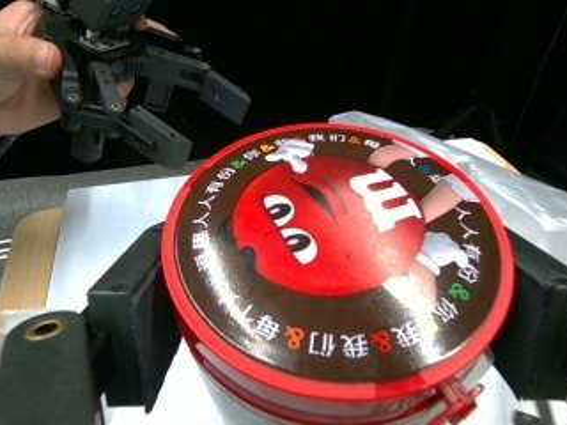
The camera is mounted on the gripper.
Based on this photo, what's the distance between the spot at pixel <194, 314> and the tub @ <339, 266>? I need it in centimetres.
2.8 centimetres
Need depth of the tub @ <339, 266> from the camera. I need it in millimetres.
72 millimetres
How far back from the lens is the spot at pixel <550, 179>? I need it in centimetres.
145.3 centimetres
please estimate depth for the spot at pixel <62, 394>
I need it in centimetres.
5.1 centimetres
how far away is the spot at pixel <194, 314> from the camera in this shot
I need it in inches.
2.6 inches
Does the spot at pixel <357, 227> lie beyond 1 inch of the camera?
Yes
